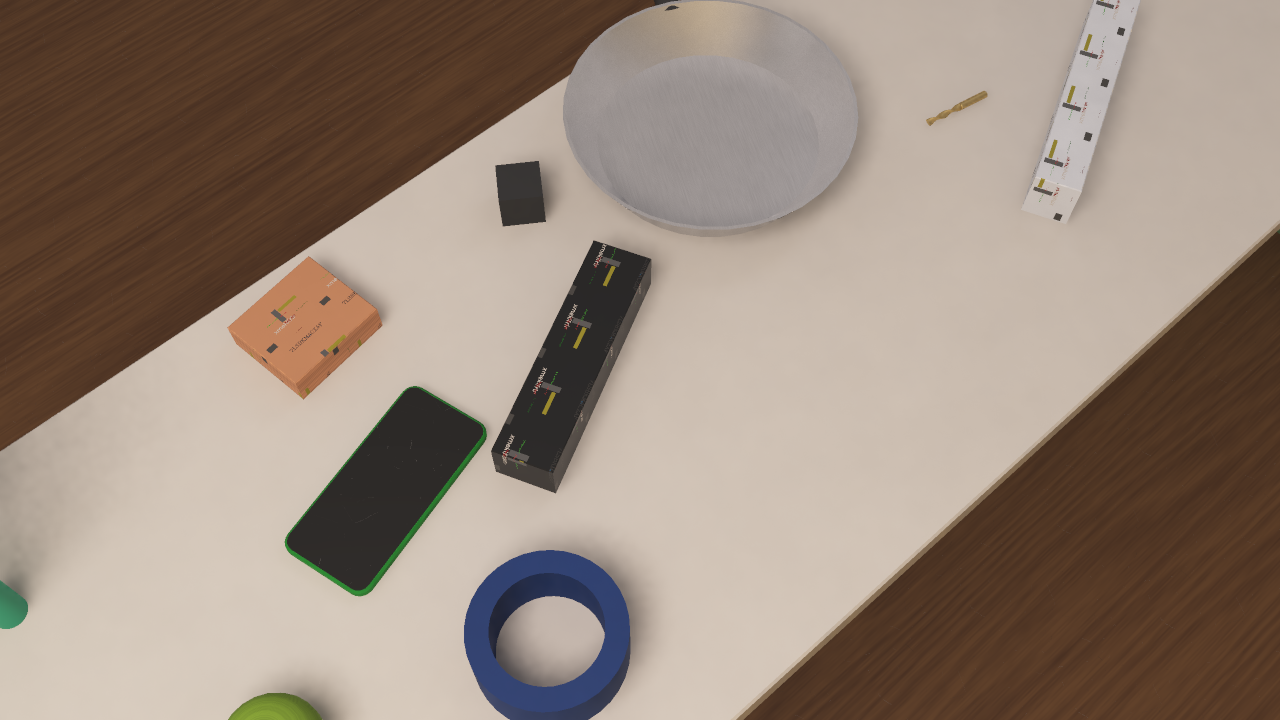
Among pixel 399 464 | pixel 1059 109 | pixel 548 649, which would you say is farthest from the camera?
pixel 1059 109

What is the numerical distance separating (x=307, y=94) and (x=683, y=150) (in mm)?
1249

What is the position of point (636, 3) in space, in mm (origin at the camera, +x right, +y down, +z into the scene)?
(-6, -617, 2254)

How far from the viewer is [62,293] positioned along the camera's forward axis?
197.2 cm

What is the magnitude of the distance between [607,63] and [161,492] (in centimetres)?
49.9

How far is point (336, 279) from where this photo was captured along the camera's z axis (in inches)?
39.41

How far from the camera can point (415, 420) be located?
0.96 meters

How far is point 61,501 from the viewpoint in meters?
0.94

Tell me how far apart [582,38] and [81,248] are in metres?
0.88

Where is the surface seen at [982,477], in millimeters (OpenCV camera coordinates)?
(250, 86, 949)

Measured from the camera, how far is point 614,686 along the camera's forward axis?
2.796 ft

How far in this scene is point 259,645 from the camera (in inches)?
35.05

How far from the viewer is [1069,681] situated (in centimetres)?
168.6

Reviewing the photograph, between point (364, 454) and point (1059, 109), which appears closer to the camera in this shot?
point (364, 454)

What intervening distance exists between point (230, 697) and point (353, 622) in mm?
93

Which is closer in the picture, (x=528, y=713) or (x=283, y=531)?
(x=528, y=713)

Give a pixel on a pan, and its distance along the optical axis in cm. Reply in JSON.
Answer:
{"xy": [710, 115], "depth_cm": 110.6}

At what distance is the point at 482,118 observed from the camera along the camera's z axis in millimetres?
2133
